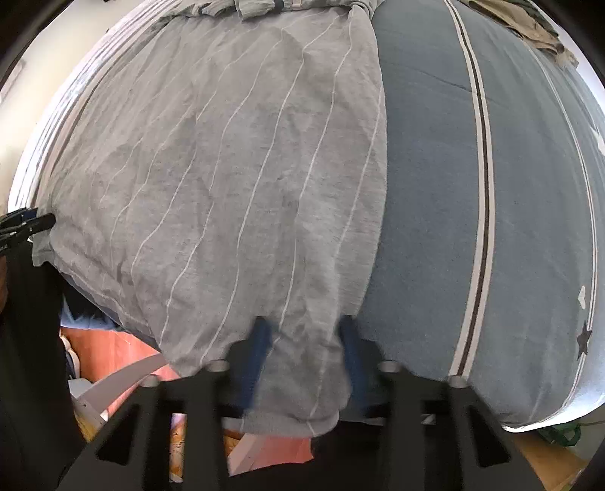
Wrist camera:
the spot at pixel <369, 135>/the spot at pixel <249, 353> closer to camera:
The spot at pixel <249, 353>.
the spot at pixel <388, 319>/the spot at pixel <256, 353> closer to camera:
The spot at pixel <256, 353>.
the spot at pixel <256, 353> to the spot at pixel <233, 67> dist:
20 centimeters.
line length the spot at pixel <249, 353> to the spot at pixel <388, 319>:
8 centimeters.
